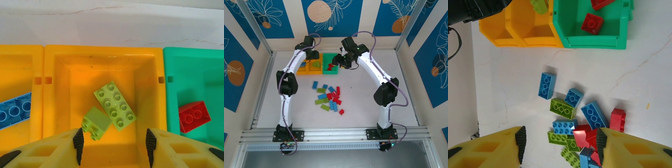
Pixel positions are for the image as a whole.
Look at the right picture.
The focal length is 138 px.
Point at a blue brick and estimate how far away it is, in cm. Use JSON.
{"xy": [547, 85], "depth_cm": 34.3}
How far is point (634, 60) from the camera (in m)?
0.253
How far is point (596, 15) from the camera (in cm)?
27.4
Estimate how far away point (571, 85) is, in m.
0.332
